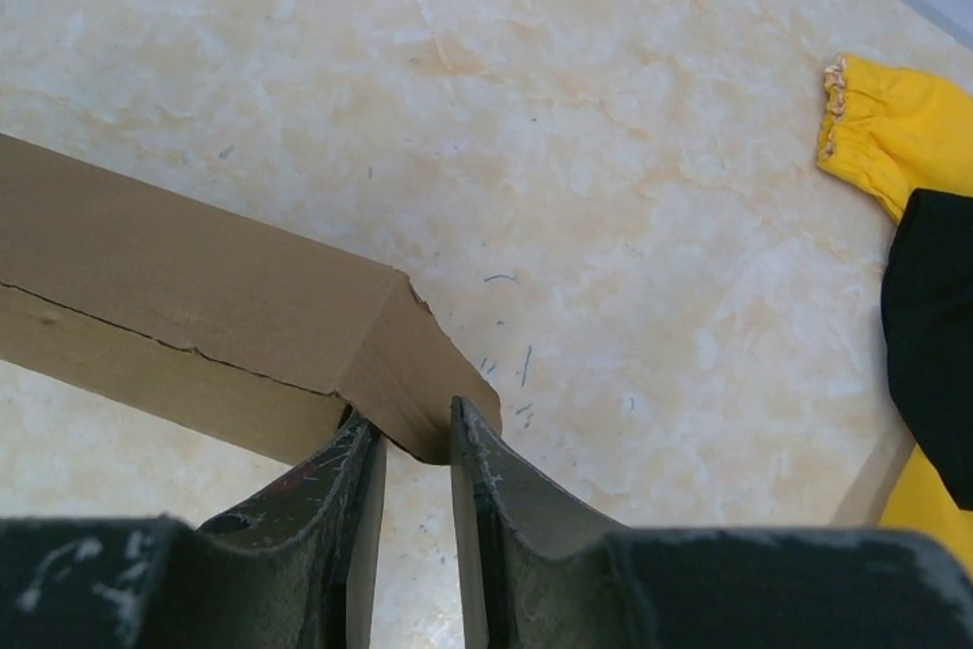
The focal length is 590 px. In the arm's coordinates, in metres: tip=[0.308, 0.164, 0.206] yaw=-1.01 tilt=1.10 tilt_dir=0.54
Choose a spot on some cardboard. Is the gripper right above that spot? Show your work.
Cardboard: pixel (153, 298)
Where the gripper would land: (418, 409)
Error right in the image ≈ -0.063 m
Error up in the image ≈ 0.024 m
Image right, in the arm's axes = (cos(yaw), sin(yaw)) = (cos(-1.01), sin(-1.01)) = (0.532, -0.847)
Image up, in the arm's axes = (-sin(yaw), cos(yaw)) = (0.847, 0.532)
Move = error right × image right + error up × image up = -0.063 × (0.532, -0.847) + 0.024 × (0.847, 0.532) = (-0.013, 0.066) m
Target = tip + move = (0.308, 0.164) + (-0.013, 0.066) = (0.295, 0.230) m
Length of the move = √((-0.013)² + 0.066²) = 0.067 m
Lined up (within 0.02 m)? 0.067 ≥ 0.02, so no
